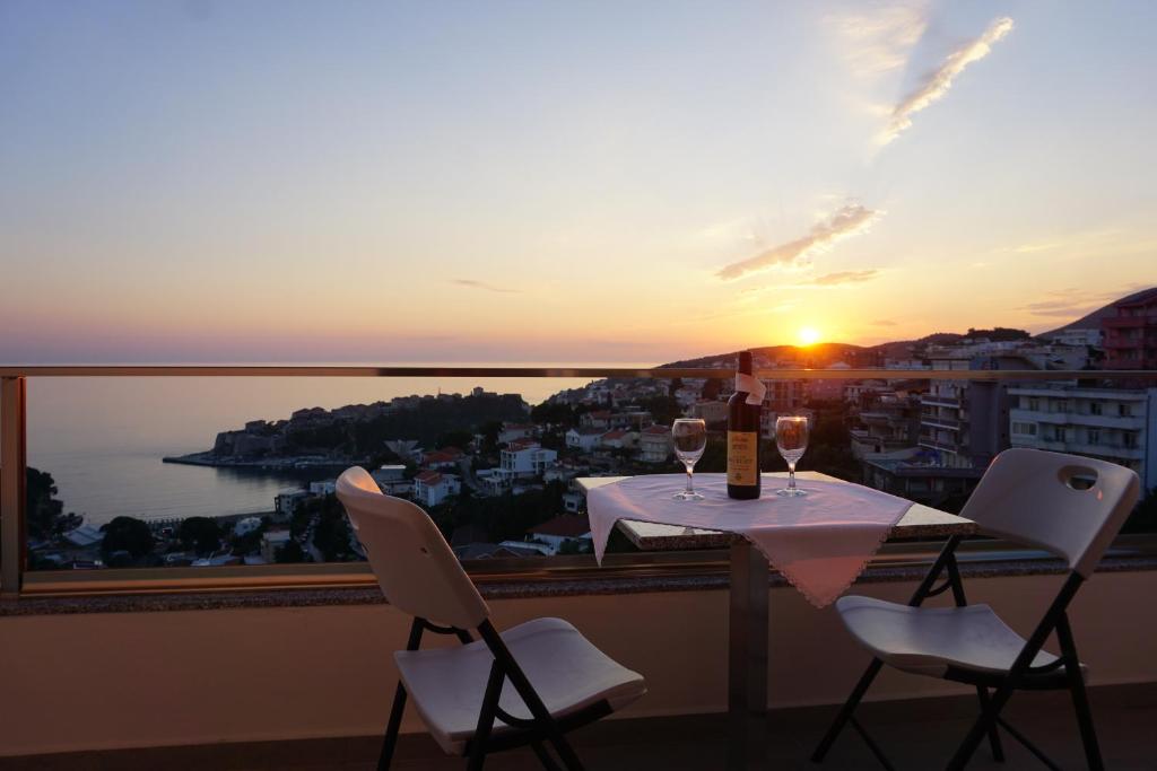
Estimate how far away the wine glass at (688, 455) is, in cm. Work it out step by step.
Opposite edges: (688, 418), (688, 500)
True size ≈ 19.6 cm
Apparent size = 500 − 418 = 82 px
Focal length ≈ 770 px
Distance = focal length × true size ÷ apparent size = 770 × 19.6 ÷ 82 = 184.0 cm
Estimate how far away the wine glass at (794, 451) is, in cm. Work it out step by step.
Opposite edges: (792, 415), (792, 496)
True size ≈ 19.3 cm
Apparent size = 496 − 415 = 81 px
Distance = focal length × true size ÷ apparent size = 770 × 19.3 ÷ 81 = 183.5 cm
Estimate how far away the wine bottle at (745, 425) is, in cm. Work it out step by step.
Opposite edges: (749, 351), (741, 499)
True size ≈ 33.9 cm
Apparent size = √((749 − 741)² + (499 − 351)²) = 148 px
Distance = focal length × true size ÷ apparent size = 770 × 33.9 ÷ 148 = 176.4 cm
